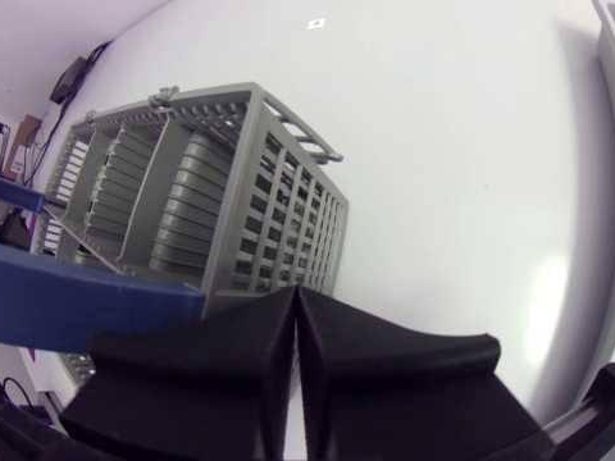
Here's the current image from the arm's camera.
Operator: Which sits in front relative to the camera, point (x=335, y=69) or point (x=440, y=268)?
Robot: point (x=440, y=268)
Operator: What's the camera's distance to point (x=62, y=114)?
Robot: 62.7 centimeters
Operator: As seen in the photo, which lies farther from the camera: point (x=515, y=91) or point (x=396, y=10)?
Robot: point (x=396, y=10)
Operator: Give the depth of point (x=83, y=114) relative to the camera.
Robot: 49.7 centimeters
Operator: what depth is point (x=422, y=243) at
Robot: 16.4 centimeters
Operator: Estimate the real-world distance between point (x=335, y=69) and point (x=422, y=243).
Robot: 16.0 centimeters
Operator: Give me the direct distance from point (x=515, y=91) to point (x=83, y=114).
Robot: 78.1 centimeters
